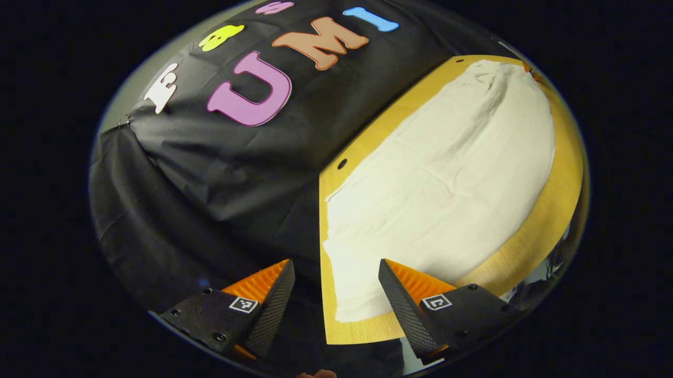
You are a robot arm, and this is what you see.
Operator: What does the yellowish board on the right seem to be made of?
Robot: It looks like it's made of wood.
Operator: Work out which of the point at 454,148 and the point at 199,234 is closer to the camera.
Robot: the point at 454,148
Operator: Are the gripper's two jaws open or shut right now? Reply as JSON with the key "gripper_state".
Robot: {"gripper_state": "open"}
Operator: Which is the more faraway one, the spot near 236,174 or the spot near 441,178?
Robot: the spot near 236,174
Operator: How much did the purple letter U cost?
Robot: The photo can't show what the purple letter cost, so I can't tell.
